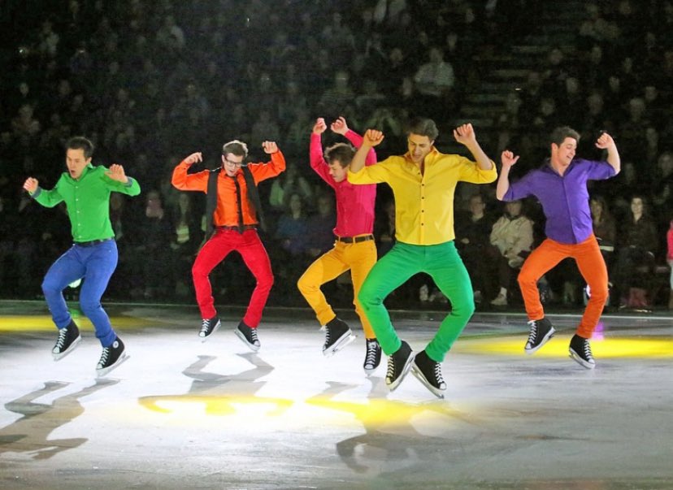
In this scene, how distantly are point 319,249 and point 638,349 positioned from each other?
5806 millimetres

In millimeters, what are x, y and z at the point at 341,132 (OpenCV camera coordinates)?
(39, -838, 8875)

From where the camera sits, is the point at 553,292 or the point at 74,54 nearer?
the point at 553,292

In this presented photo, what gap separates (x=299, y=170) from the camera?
17.3m

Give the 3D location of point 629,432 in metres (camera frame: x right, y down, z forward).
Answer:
(1.68, 1.07, 6.84)

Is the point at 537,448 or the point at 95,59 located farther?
the point at 95,59

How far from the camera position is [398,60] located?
1783 centimetres

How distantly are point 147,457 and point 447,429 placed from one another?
5.94ft

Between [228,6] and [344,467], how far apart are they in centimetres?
1501

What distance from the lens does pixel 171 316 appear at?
14.3m

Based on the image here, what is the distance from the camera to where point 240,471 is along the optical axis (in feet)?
19.1

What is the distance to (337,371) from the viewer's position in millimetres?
9508

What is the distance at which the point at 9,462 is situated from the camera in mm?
6031

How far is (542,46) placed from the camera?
730 inches

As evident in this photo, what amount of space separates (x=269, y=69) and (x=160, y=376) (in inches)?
406

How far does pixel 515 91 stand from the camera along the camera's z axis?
1775 cm

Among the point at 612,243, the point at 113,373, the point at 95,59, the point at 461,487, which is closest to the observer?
the point at 461,487

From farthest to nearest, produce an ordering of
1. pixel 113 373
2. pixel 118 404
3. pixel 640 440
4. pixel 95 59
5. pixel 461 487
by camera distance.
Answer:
pixel 95 59, pixel 113 373, pixel 118 404, pixel 640 440, pixel 461 487

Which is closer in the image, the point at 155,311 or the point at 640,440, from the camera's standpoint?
the point at 640,440

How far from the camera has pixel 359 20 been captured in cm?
1877

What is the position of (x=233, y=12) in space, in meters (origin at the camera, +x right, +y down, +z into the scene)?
(-1.70, -3.85, 19.83)

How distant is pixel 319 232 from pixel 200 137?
10.4ft

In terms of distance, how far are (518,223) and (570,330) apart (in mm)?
2881
